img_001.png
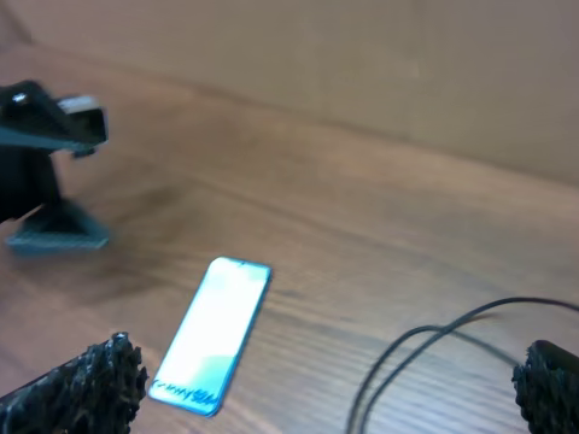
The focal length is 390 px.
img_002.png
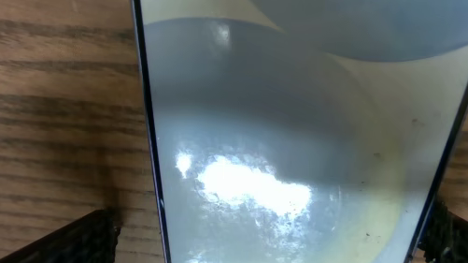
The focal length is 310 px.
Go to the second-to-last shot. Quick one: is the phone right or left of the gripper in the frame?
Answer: Left.
